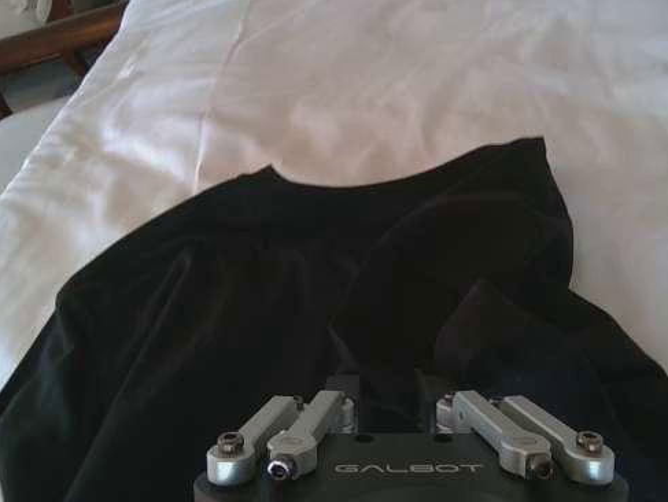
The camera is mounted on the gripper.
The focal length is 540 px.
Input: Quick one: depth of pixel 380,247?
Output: about 327mm
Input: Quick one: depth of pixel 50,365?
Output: about 354mm
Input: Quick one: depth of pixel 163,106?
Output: about 656mm
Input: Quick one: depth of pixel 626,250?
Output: about 317mm
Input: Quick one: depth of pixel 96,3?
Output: about 2632mm
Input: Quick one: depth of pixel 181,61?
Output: about 754mm
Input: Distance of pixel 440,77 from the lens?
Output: about 520mm
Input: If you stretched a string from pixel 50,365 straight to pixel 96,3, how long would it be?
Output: about 2764mm
